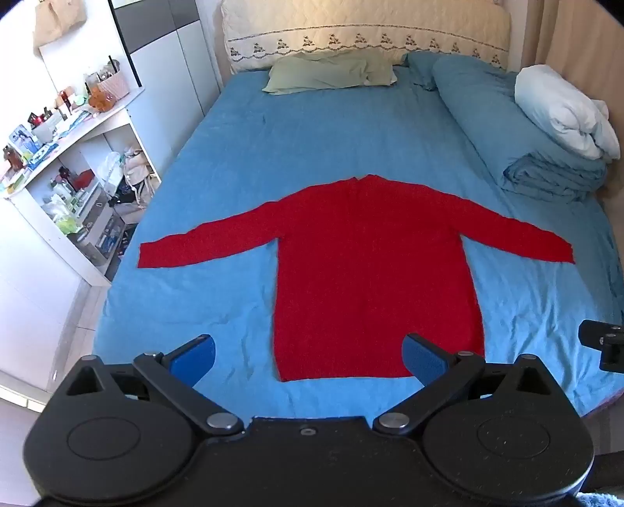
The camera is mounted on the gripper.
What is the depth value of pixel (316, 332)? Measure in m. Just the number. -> 0.528
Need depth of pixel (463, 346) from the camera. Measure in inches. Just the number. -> 19.2
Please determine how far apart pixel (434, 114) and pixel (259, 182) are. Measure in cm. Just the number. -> 76.2
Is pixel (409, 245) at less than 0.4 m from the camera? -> No.
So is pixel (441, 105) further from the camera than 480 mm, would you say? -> Yes.
